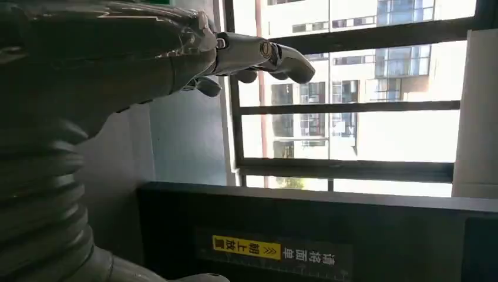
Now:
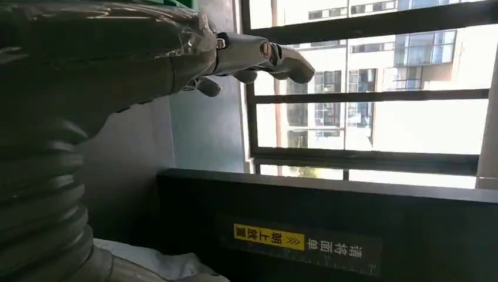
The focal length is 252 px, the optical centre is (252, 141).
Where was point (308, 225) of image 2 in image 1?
[283, 235]
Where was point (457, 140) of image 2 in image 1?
[435, 149]
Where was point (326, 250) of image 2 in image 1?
[301, 259]
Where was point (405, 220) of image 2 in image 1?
[373, 228]
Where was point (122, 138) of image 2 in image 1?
[100, 152]
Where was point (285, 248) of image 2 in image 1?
[262, 258]
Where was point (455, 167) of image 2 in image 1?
[434, 175]
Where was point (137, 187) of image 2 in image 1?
[115, 200]
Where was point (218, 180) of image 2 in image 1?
[196, 192]
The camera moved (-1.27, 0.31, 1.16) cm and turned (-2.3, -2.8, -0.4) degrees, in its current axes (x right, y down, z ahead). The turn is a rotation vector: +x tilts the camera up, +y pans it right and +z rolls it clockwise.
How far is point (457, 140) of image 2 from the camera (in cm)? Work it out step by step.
Match in image 1: (435, 149)
Lens distortion: small
Corrected for the turn = (435, 149) rotated by (2.3, 2.8, 0.4) degrees = (454, 140)
Disparity in x = 454 − 457 = -3 px, too small to triangulate
Estimated depth ≈ 195.7 cm
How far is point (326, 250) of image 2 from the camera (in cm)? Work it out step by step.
Match in image 1: (301, 259)
Lens distortion: small
Corrected for the turn = (301, 259) rotated by (2.3, 2.8, 0.4) degrees = (312, 248)
Disparity in x = 312 − 326 = -14 px
Pixels from centre = 312 − 252 = 60 px
Depth = (focal length × move right − pixels from centre × move ahead) ÷ disparity = (252 × (-1.27) − 60 × 1.16) ÷ (-14) = (-320.04 − 69.6) ÷ (-14) = -389.64 ÷ (-14) = 27.8 cm
